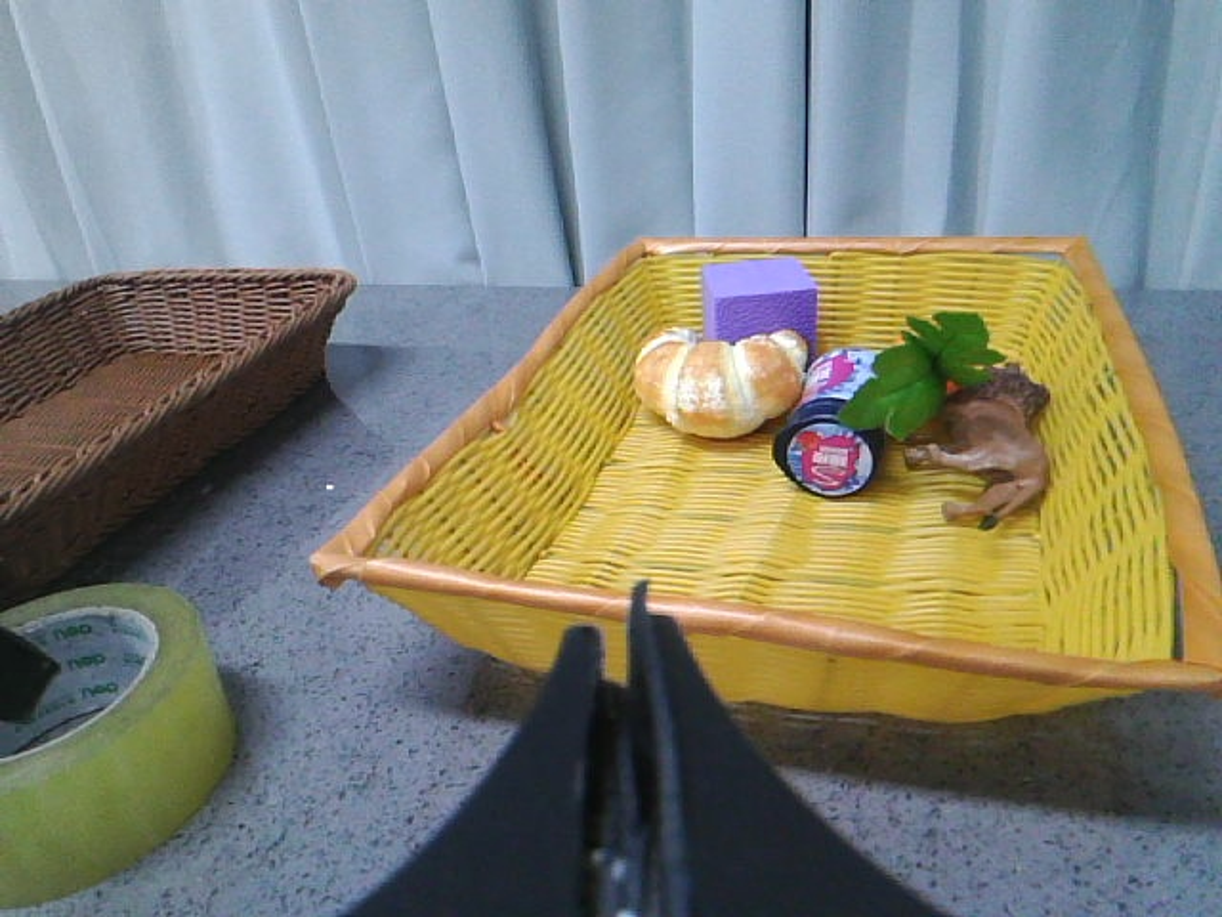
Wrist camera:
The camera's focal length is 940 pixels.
Would the bread roll go between two walls 2 cm apart? Write 1 for yes and 0 for no.
0
whats closer to the camera the purple block or the brown toy animal at (990, 440)
The brown toy animal is nearer.
The bread roll — how long is it?
It measures roughly 9.1 cm.
